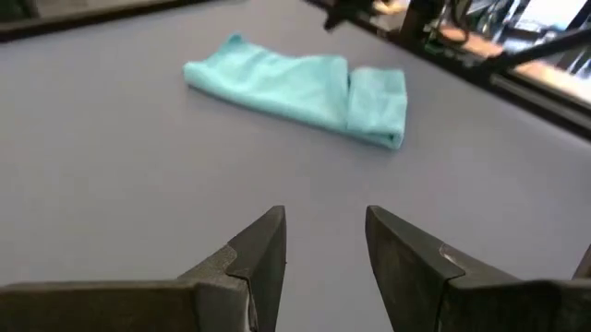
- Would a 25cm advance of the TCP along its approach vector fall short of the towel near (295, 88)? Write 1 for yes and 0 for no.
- 1
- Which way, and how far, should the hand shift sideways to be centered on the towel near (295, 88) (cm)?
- 1.4cm to the left, approximately.
